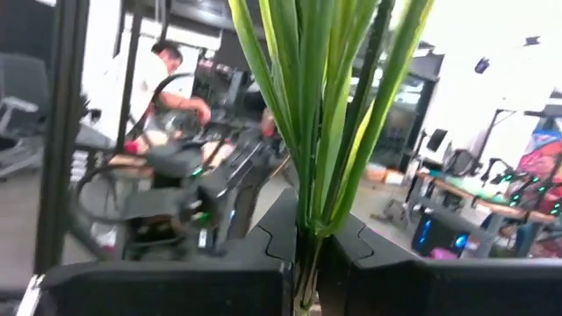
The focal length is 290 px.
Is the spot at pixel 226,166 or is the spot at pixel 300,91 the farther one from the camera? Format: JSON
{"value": "spot at pixel 226,166"}
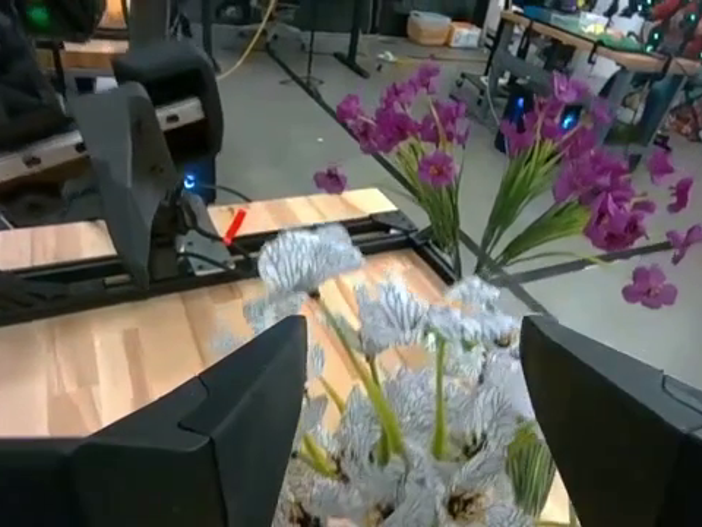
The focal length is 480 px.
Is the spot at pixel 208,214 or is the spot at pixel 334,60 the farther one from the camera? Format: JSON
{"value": "spot at pixel 334,60"}
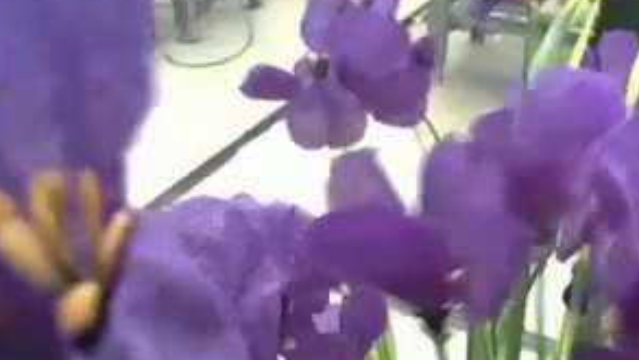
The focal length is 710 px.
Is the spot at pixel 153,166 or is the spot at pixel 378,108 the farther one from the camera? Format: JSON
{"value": "spot at pixel 153,166"}
